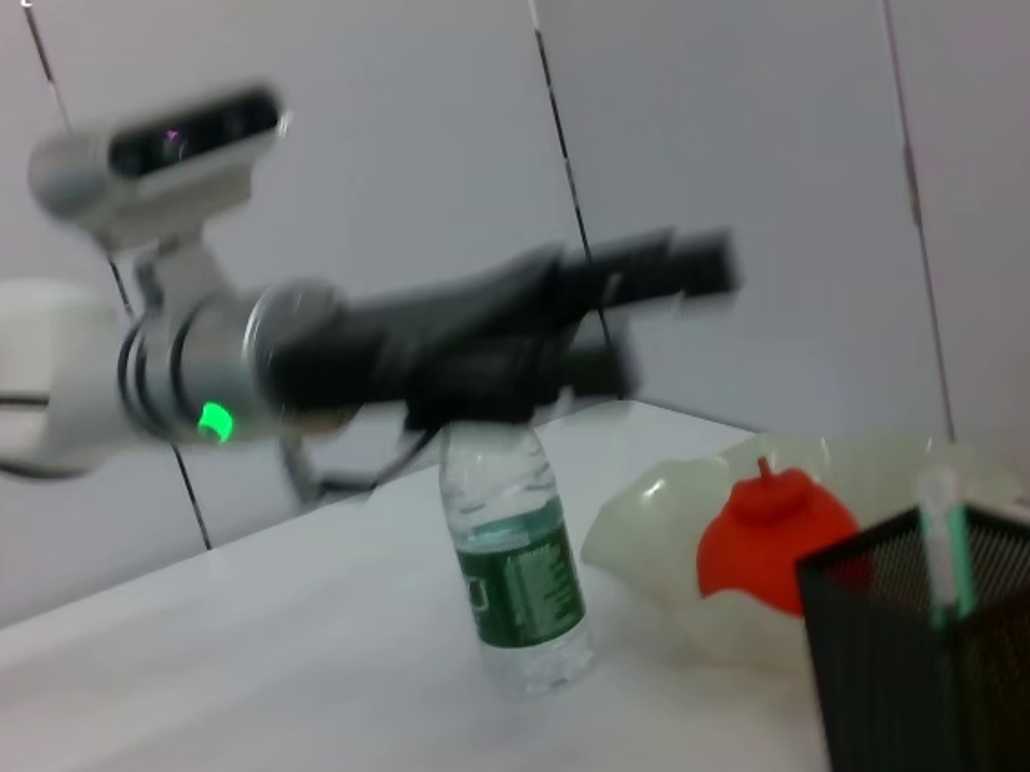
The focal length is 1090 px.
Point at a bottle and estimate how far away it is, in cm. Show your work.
Position in the image: (517, 560)
Edge pixels: (460, 569), (569, 540)
Span in the image = √((569 − 460)² + (569 − 540)²) = 113 px
True span ≈ 5.8 cm
Depth = focal length × true span ÷ span in the image = 1090 × 5.8 ÷ 113 = 55.9 cm
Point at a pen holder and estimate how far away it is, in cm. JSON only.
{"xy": [934, 678], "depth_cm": 34.8}
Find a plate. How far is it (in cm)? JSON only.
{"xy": [671, 515], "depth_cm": 64.9}
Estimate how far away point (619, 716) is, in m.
0.533
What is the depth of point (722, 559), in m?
0.563
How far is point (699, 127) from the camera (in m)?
0.798
